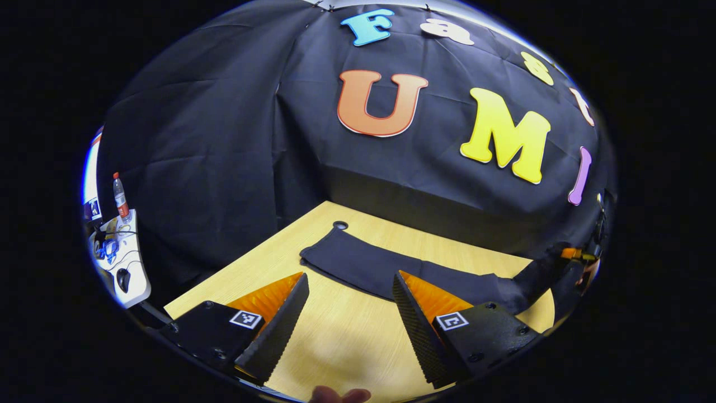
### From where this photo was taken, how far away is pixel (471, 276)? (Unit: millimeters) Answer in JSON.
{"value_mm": 427}

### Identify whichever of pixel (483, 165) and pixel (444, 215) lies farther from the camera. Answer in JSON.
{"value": "pixel (444, 215)"}

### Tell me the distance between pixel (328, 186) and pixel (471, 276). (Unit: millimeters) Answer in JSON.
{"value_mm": 635}

